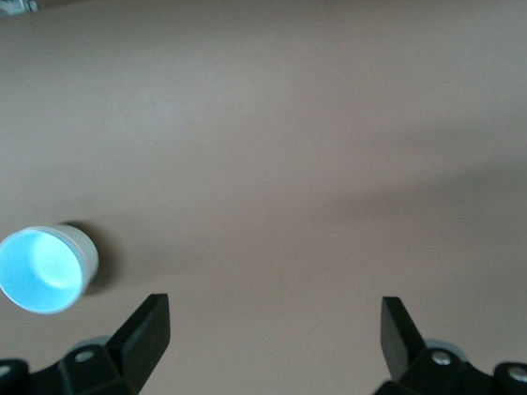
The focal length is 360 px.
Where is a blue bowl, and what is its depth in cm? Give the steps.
Pixel: (39, 269)
Opposite edges: (49, 227), (49, 313)
Span in the image = 313 - 227 = 86 px
Real span: about 12.2 cm
Depth = focal length * real span / span in the image = 360 * 12.2 / 86 = 51.1 cm
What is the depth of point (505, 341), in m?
0.53
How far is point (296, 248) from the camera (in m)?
0.53
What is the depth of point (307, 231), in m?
0.52
